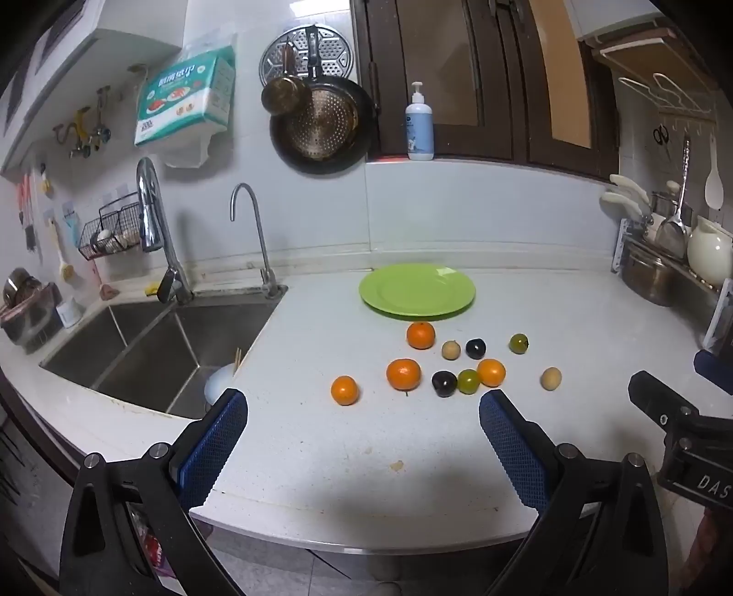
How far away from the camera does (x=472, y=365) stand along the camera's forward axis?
0.344m

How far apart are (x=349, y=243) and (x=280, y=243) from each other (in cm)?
16.8

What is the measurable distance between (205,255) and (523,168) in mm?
829

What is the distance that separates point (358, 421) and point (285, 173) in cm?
52.8

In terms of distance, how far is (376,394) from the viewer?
318 millimetres

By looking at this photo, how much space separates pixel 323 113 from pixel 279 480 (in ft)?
1.934

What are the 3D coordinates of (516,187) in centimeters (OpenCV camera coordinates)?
(34.9, -28.0, 52.8)

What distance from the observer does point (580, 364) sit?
312mm

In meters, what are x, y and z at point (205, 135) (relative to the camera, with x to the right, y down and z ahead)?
(-0.339, -0.376, 0.446)

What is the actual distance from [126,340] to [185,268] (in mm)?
421

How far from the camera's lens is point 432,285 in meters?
0.542

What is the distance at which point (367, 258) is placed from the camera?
25.03 inches

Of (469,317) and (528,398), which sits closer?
(528,398)

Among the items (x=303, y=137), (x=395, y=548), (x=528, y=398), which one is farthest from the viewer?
(x=303, y=137)

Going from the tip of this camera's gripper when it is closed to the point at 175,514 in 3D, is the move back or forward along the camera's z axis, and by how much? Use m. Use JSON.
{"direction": "back", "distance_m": 0.090}

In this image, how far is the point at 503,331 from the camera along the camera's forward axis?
1.319 feet

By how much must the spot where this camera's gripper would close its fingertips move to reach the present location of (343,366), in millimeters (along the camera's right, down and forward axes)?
(-26, 39, 235)

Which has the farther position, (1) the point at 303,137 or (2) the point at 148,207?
(1) the point at 303,137

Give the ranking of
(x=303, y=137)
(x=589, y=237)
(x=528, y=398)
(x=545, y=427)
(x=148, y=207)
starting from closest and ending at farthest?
(x=545, y=427)
(x=528, y=398)
(x=148, y=207)
(x=303, y=137)
(x=589, y=237)

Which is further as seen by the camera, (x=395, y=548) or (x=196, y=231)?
(x=196, y=231)

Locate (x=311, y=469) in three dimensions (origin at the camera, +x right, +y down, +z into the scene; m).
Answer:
(-0.050, 0.152, 0.236)

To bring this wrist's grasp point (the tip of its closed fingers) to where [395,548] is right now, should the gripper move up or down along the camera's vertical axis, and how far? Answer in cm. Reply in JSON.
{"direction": "down", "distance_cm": 15.3}

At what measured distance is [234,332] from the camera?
625 millimetres

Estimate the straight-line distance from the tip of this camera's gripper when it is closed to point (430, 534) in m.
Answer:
0.161

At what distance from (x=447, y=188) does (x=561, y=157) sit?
1.197 feet

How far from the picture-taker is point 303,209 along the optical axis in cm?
59.9

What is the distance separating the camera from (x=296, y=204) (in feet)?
1.943
